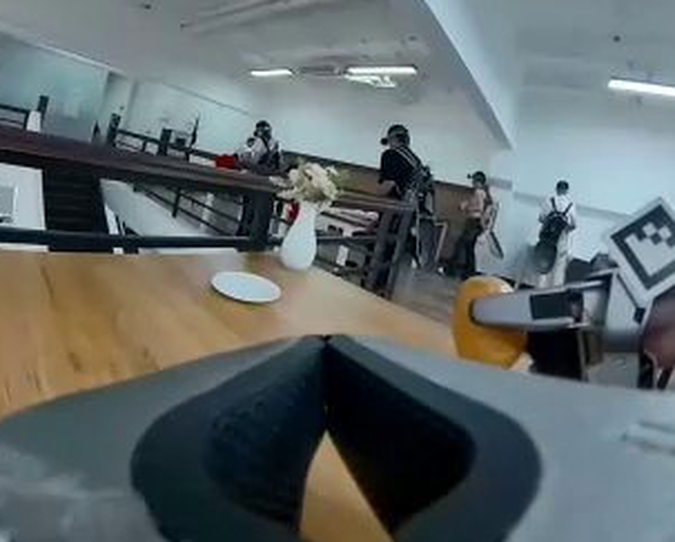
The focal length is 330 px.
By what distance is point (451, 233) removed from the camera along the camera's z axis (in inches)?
214.11

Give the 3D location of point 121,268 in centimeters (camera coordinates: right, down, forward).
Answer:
(-45.2, 1.8, 65.1)

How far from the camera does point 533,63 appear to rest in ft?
12.569

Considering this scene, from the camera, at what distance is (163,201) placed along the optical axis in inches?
168.00

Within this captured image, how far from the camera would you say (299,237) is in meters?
1.012

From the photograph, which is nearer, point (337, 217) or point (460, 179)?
point (337, 217)

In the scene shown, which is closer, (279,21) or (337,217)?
(337,217)

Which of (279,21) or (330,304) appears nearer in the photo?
(330,304)

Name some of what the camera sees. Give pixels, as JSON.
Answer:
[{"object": "distant standing people", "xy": [397, 170]}]

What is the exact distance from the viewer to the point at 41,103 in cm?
428.5

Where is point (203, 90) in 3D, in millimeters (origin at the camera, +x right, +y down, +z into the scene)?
(-2643, -3404, 5585)

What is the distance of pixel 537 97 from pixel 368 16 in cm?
297.6

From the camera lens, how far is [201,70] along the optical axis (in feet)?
18.019

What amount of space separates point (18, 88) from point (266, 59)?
4.847 metres

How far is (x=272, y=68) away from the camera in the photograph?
5472 mm

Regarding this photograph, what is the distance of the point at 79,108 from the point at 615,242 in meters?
7.635

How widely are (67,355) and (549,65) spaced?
556.2 cm

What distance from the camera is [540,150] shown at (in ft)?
15.055
